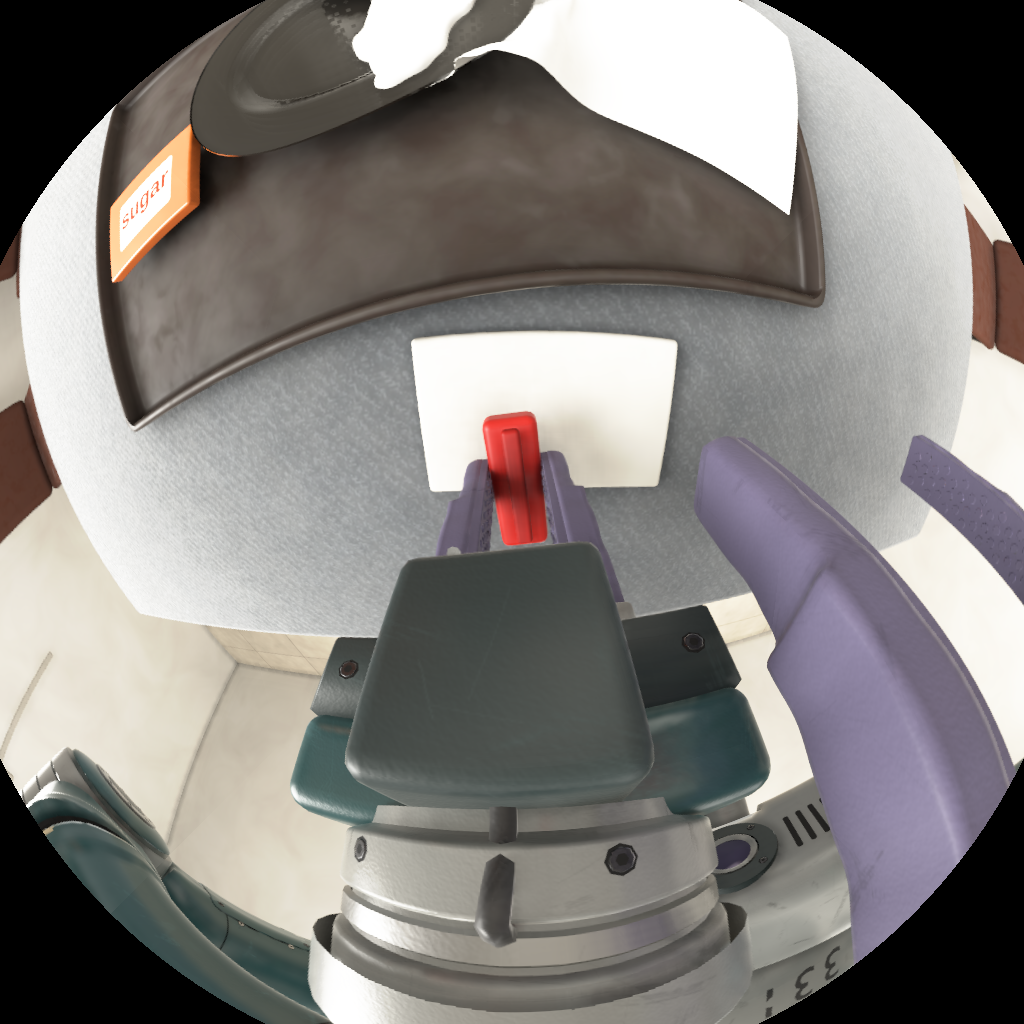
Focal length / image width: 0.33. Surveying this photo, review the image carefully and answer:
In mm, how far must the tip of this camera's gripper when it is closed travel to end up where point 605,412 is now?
58

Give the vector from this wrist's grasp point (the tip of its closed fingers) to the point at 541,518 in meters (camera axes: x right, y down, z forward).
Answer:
(0.012, 0.024, 0.000)

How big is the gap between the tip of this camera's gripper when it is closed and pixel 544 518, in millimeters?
27

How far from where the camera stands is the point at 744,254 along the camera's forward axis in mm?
120

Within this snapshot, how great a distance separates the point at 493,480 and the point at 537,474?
0.020m

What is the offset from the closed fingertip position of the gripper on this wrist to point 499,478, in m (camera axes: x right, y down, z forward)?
(-0.008, 0.005, -0.013)

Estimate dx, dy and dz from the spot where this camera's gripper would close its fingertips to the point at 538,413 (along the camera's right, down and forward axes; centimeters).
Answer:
(1.2, -3.1, 0.7)

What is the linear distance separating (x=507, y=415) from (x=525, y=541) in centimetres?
6.3

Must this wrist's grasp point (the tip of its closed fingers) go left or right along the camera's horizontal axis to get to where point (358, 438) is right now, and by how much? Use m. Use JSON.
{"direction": "left", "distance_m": 0.093}

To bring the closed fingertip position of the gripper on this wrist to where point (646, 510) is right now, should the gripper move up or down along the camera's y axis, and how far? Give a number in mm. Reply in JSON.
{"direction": "down", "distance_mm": 19}

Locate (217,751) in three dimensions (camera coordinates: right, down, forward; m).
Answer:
(-1.823, 1.482, 1.171)

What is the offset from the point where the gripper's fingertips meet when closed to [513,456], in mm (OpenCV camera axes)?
(-2, -3, -22)

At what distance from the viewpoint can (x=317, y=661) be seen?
1643mm

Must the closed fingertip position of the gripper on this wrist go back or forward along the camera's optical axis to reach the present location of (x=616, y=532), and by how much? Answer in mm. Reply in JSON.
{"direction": "forward", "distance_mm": 57}

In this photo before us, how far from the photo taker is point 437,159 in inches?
3.93

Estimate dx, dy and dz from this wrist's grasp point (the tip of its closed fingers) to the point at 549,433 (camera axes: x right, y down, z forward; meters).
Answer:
(0.018, -0.022, 0.013)

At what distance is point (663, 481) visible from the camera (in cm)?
20.3

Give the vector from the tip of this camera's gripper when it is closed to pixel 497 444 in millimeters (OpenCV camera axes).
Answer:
(-9, -9, -22)

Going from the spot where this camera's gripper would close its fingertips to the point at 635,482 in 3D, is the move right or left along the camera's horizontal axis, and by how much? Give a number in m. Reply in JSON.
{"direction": "right", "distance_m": 0.072}

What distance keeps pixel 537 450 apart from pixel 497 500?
1.23 inches
